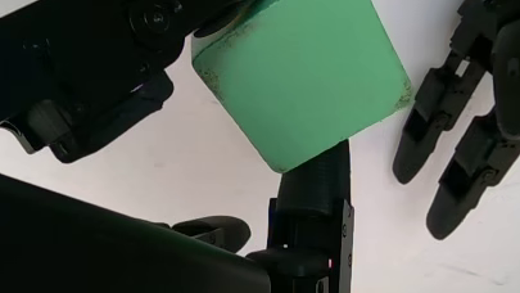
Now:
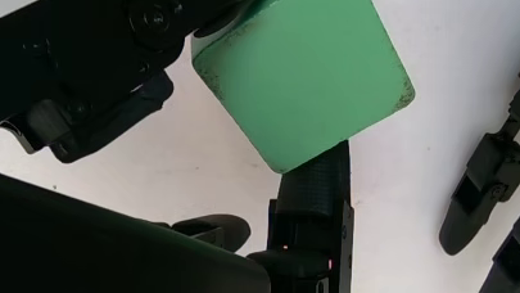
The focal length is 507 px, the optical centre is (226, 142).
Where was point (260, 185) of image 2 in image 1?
[221, 122]
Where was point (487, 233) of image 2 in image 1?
[434, 160]
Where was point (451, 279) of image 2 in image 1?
[404, 205]
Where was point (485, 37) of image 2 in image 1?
out of view
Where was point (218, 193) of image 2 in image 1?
[183, 131]
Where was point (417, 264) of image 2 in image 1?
[371, 191]
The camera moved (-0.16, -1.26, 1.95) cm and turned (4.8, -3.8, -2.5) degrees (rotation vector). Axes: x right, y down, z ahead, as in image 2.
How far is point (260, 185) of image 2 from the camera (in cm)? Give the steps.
Same point in image 1: (221, 122)
Lens distortion: small
Corrected for the turn = (221, 122) rotated by (-4.8, 3.8, 2.5) degrees = (255, 165)
Disparity in y = 165 - 185 = -20 px
Pixels from centre = 165 - 142 = 23 px
Depth = (focal length * move down - pixels from centre * move ahead) / disparity = (507 * (-1.26) - 23 * 1.95) / (-20) = (-638.82 - 44.85) / (-20) = -683.67 / (-20) = 34.2 cm
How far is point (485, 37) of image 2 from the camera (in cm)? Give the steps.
Same point in image 1: out of view, so can't triangulate
Depth ~ 30.1 cm
